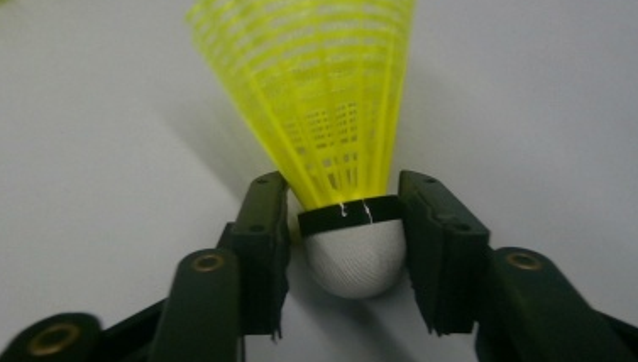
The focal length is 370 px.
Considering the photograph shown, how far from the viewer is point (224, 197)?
0.377 feet

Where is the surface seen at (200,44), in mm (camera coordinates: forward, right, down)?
(137, -45, -51)

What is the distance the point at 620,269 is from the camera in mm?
109

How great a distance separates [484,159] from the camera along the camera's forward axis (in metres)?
0.122

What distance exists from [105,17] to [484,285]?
6.43 inches

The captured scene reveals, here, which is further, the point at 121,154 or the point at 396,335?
the point at 121,154

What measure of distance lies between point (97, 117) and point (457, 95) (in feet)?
0.418

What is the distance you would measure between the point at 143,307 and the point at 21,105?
88mm

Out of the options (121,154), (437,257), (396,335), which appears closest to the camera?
(437,257)

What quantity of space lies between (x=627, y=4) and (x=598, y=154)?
0.078 m

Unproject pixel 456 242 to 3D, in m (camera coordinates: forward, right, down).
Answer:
(0.068, 0.025, 0.011)

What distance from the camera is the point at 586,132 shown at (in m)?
0.127

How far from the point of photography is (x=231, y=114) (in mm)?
127

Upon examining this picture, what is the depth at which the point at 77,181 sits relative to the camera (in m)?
0.116

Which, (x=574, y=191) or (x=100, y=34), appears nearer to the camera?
(x=574, y=191)

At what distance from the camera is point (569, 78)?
5.38 inches

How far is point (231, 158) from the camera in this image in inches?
4.74

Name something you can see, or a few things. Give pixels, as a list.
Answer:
- shuttlecock (325, 117)
